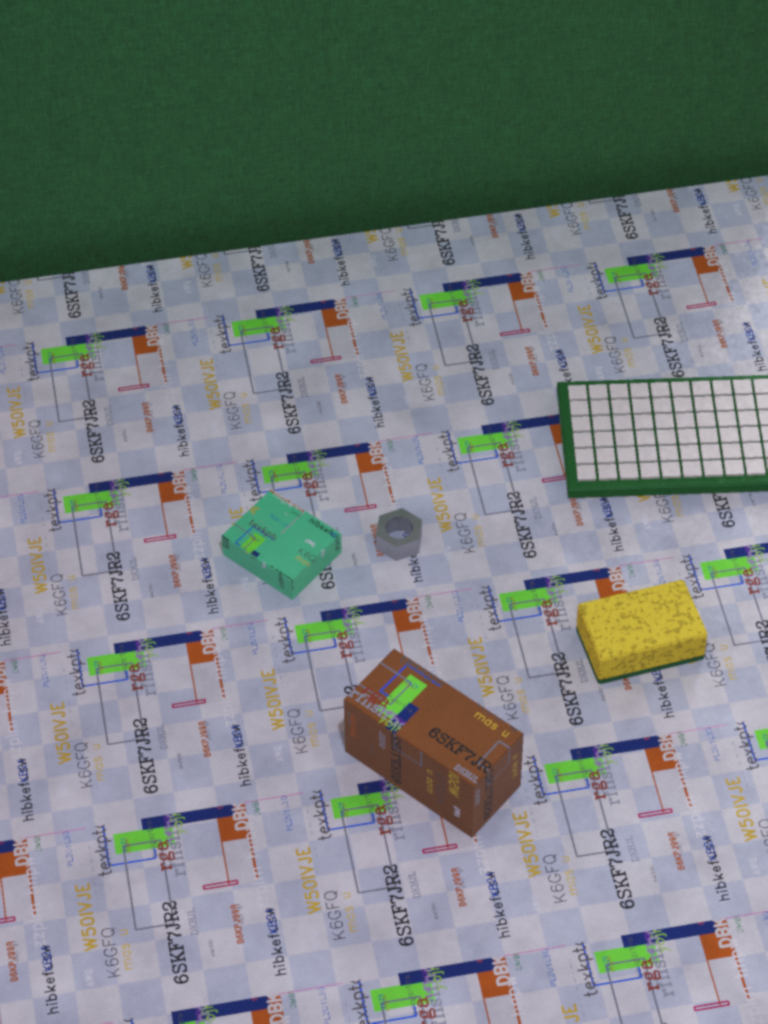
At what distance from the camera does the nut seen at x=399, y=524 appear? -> 2.49 metres.
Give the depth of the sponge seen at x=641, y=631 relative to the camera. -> 2.38 metres.
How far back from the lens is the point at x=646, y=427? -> 2.54 metres.
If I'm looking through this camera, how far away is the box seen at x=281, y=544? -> 2.45 metres.
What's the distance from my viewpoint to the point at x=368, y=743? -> 2.31 metres.
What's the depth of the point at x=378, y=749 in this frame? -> 2.30 metres.
